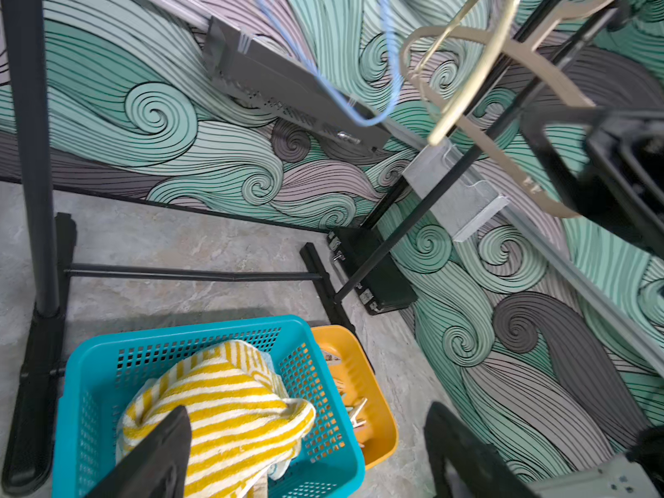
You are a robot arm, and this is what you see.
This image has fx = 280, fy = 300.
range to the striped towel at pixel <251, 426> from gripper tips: 0.267 m
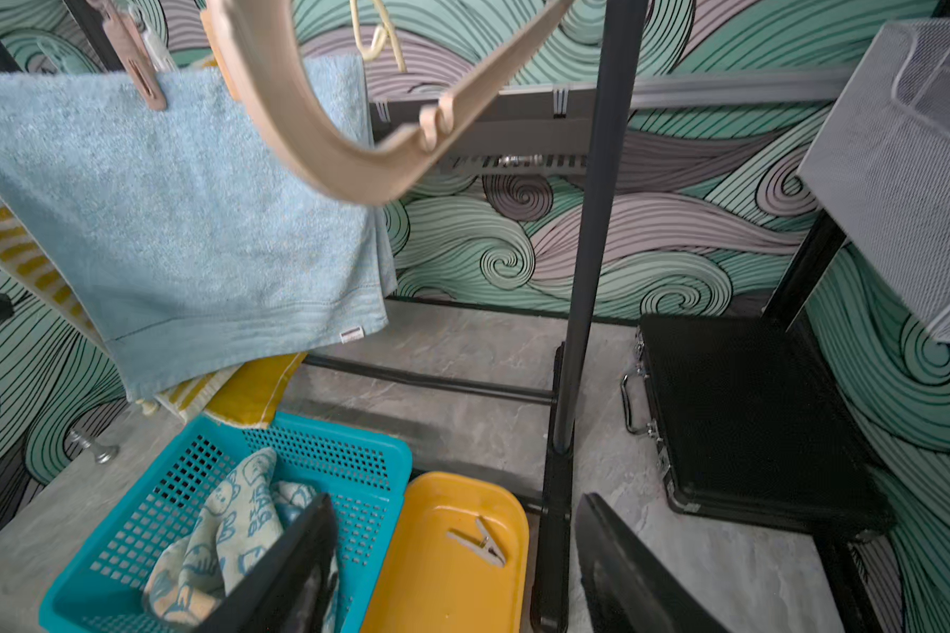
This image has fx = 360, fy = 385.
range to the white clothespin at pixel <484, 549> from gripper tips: 0.418 m
